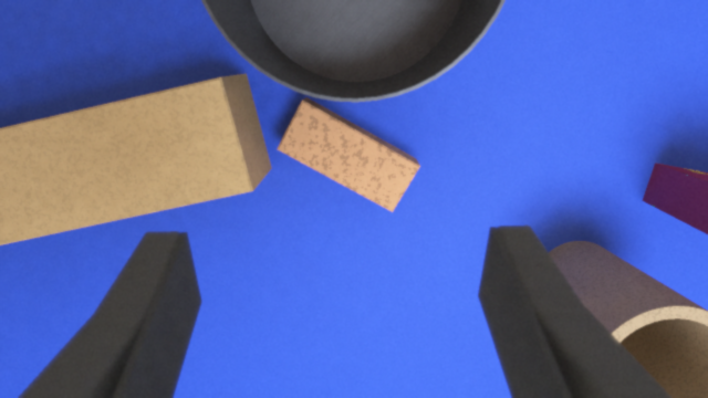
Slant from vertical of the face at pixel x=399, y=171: 90 deg
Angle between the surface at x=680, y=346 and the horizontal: 86 deg
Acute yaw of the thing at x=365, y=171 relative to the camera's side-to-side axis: 29 deg
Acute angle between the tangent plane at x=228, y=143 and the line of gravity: 90 deg
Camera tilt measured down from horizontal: 75 deg
